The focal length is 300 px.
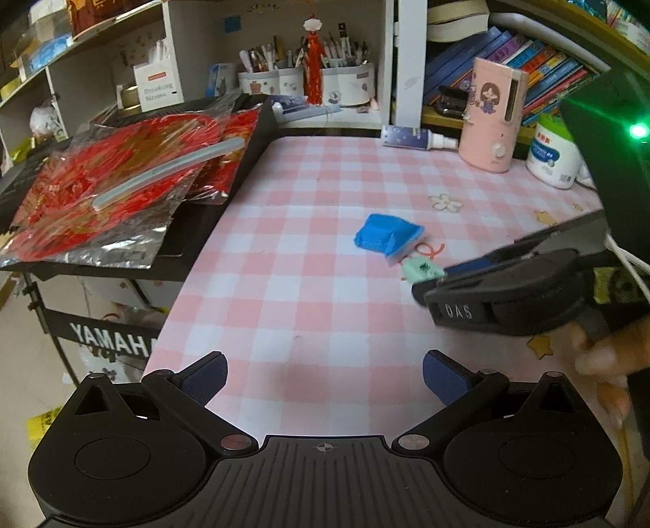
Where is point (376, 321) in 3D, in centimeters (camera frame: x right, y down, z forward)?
(3.6, 3.0, 21.8)

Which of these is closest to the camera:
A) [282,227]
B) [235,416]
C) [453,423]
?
[453,423]

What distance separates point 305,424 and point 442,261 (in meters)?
0.180

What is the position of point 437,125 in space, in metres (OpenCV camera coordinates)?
(0.186, -0.261, 0.440)

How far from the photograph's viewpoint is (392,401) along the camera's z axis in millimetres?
177

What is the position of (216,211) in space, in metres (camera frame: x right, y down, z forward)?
(-0.119, -0.075, 0.307)

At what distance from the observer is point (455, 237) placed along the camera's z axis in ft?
0.921

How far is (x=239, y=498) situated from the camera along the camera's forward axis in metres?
0.043

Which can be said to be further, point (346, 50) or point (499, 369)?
point (346, 50)

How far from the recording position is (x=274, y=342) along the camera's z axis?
20.9cm

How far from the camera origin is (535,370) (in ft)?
0.593

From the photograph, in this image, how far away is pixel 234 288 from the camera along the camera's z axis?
243 millimetres

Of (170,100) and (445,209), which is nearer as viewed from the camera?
(445,209)

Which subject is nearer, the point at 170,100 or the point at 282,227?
the point at 282,227

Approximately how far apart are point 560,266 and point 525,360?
0.125m

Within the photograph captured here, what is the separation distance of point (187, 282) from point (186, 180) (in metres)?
0.099

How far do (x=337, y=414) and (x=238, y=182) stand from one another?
0.933 ft

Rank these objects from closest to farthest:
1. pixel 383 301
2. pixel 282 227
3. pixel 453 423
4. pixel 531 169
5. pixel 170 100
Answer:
pixel 453 423
pixel 383 301
pixel 282 227
pixel 531 169
pixel 170 100

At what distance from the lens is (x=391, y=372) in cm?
19.1

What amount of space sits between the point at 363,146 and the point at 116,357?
0.973 meters

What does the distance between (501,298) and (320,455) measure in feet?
0.307

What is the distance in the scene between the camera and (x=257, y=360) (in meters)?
0.199

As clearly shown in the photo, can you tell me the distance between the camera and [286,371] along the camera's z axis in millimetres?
194
